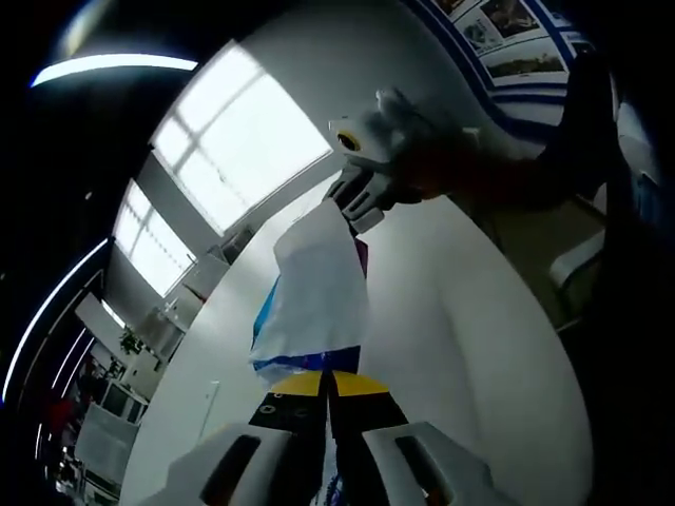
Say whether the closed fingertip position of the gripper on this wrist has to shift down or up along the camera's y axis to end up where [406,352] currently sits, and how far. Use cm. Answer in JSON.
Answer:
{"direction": "down", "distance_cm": 4.5}

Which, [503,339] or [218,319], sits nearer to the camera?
[503,339]

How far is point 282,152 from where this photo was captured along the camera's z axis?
2042 millimetres

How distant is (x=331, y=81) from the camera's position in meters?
1.51

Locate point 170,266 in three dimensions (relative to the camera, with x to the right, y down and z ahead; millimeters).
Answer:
(-2941, -39, 3266)

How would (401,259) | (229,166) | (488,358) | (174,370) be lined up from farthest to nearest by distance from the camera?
1. (229,166)
2. (174,370)
3. (401,259)
4. (488,358)

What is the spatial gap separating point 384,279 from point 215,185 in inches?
106.31

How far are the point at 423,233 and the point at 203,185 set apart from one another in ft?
9.33

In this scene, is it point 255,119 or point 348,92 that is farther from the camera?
point 255,119

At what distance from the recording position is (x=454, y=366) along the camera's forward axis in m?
0.18

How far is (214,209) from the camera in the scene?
8.326 feet

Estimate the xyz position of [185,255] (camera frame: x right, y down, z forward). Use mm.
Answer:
(-2414, -207, 3073)

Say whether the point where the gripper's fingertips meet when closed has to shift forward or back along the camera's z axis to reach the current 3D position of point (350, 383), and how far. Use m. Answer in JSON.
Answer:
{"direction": "back", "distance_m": 0.028}

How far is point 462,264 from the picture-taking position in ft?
0.89

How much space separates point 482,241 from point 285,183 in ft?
7.21

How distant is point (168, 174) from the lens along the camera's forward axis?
2206 millimetres

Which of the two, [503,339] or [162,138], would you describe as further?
[162,138]

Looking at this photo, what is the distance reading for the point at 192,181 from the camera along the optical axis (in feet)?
7.60

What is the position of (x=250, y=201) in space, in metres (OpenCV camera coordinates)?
(-0.975, -0.784, 2.434)

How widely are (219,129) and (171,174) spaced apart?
100.3 centimetres

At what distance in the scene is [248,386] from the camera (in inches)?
13.65

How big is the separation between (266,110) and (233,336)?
2199 millimetres

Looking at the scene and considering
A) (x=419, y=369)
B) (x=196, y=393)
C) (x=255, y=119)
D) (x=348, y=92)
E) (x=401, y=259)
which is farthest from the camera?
(x=255, y=119)

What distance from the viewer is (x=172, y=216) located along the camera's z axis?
2.61 metres

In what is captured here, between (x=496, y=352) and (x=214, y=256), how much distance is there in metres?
2.14

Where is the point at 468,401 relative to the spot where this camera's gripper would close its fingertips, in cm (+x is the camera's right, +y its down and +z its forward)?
(12.3, 6.8, 2.2)

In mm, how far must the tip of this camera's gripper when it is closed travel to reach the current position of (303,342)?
20
